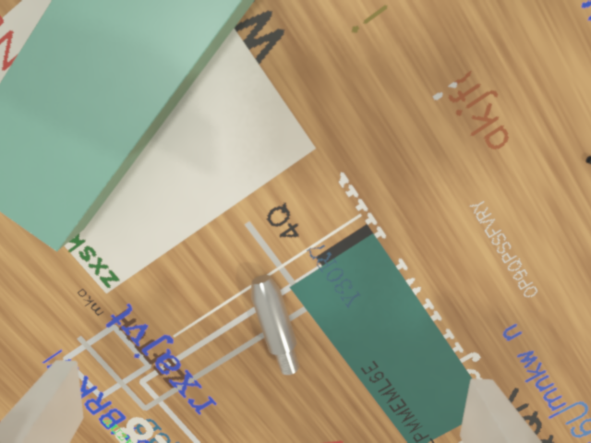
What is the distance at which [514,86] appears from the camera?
0.20 meters

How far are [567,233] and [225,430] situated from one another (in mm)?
189

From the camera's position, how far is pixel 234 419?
0.801 feet

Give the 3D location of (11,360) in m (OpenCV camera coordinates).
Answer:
(-0.140, 0.068, 0.229)

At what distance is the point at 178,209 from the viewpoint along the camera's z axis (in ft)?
0.69

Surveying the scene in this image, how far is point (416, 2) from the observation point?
0.623 ft

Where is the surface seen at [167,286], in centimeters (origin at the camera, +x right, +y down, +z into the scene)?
(-6.0, 3.0, 22.1)

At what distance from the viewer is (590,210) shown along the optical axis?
21.8 cm

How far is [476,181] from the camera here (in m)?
0.21

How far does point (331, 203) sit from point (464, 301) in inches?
3.12

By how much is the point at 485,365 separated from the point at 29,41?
0.24 meters

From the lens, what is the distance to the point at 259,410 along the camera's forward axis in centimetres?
24.3

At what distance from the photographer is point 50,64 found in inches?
6.43

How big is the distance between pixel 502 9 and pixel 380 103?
0.06 meters
